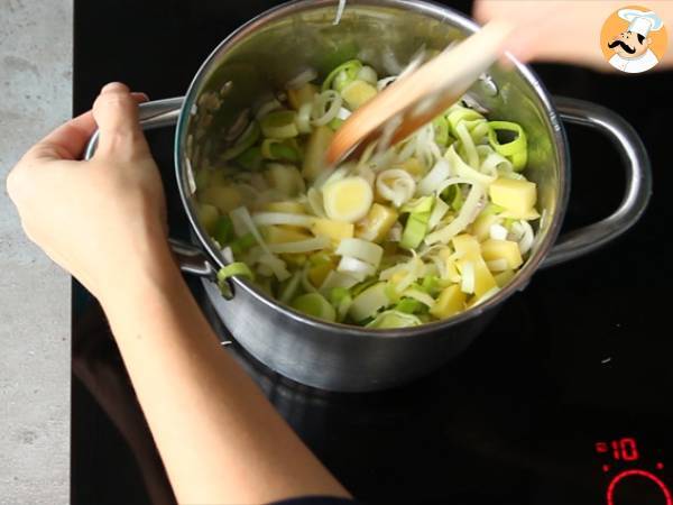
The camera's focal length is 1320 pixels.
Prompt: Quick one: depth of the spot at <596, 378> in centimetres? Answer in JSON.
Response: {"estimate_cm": 71.4}

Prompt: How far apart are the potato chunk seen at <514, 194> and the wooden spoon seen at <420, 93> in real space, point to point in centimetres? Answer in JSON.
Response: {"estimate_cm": 7.6}

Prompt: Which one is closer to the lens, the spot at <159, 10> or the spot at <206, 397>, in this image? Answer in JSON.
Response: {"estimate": "spot at <206, 397>"}

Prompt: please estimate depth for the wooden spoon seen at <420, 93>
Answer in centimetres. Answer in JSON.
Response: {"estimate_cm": 66.5}

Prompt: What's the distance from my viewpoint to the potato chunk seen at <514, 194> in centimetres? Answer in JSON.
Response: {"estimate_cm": 69.1}

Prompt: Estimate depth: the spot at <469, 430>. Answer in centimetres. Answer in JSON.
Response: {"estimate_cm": 69.5}

